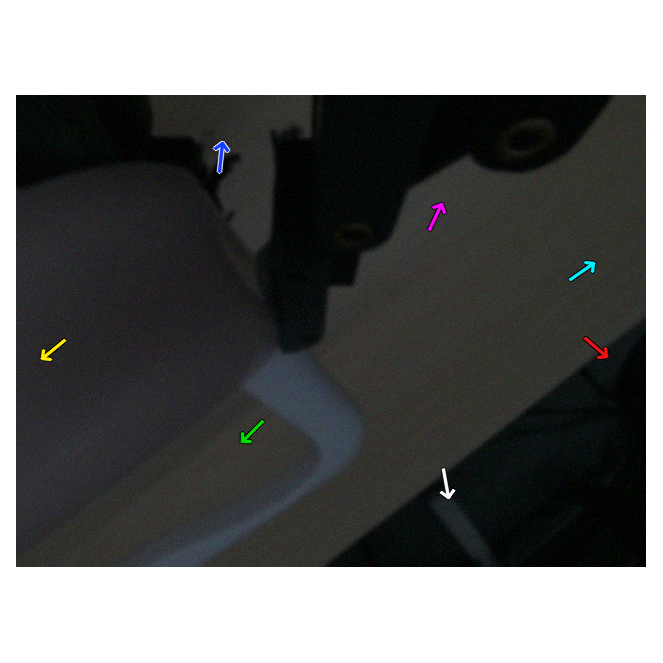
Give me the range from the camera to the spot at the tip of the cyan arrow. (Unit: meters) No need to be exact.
0.43 metres.

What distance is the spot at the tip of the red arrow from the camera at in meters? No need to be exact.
1.44 metres.

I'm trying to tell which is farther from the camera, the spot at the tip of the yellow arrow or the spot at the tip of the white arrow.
The spot at the tip of the white arrow.

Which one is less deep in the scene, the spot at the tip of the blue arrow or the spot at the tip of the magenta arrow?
The spot at the tip of the blue arrow.

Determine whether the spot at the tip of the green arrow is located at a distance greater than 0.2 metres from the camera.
Yes.

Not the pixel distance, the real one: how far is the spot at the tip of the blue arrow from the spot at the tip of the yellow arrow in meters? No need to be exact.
0.26 metres.

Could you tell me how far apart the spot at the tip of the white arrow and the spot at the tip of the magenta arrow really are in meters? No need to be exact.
1.24 metres.

